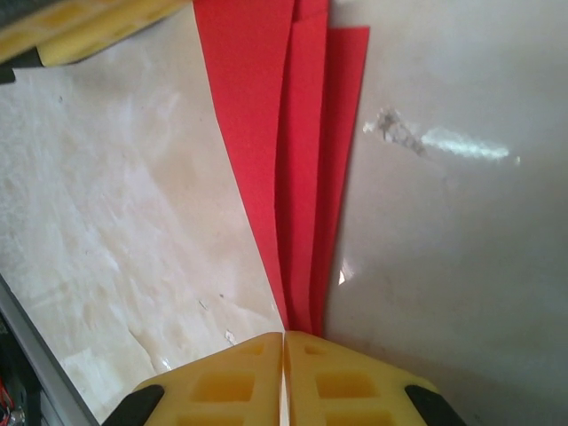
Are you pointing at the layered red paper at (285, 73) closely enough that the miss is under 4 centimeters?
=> no
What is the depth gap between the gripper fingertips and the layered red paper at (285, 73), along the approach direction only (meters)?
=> 0.020 meters
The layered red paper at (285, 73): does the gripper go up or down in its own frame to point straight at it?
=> up
